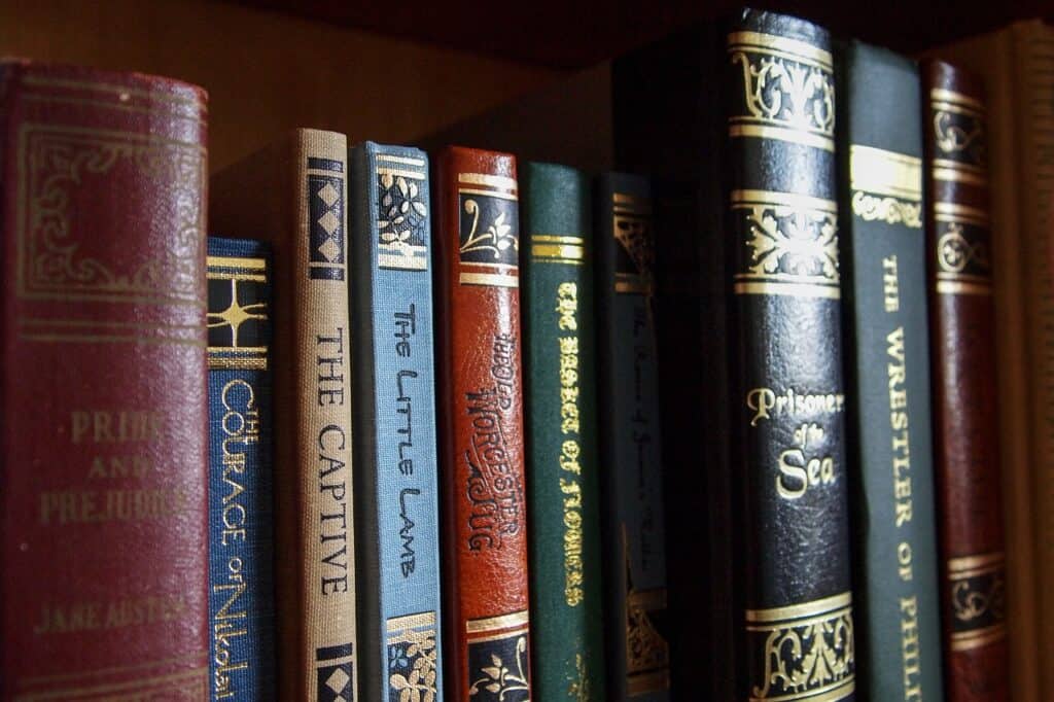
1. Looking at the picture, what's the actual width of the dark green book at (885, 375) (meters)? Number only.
0.023
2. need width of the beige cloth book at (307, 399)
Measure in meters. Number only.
0.018
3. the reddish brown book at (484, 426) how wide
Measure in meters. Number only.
0.021
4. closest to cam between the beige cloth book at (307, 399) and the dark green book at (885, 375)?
beige cloth book
